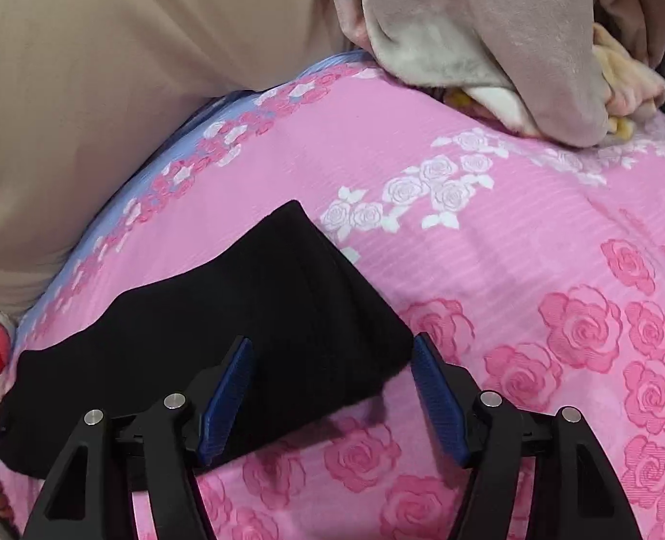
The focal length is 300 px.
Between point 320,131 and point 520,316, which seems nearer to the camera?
point 520,316

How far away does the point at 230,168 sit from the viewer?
28.1 cm

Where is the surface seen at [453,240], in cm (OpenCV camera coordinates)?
(5.9, -1.4, 13.7)

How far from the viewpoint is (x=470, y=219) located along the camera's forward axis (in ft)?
0.454

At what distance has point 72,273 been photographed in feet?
1.351

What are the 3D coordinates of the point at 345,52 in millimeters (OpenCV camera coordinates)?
(20, -314, 348)

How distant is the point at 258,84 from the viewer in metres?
0.366

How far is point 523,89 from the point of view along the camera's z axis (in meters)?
0.175

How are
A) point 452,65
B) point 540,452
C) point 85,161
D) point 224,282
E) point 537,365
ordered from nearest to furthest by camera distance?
point 540,452
point 537,365
point 224,282
point 452,65
point 85,161

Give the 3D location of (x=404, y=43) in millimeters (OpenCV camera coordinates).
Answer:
(72, -222, 225)

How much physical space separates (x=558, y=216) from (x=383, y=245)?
9.5cm

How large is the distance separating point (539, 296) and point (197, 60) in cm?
45.8

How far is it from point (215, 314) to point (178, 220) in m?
0.155

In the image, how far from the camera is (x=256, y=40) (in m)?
0.309

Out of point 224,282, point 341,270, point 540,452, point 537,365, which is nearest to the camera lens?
point 540,452

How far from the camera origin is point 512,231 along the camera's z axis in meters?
0.123

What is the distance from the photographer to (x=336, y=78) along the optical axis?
30.4 centimetres

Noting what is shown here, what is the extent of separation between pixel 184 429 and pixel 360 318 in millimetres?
88

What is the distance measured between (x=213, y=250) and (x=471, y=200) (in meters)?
0.181

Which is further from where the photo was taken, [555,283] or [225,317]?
[225,317]

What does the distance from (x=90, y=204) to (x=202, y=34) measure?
1.204ft

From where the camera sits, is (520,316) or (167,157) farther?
(167,157)

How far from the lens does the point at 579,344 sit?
83mm
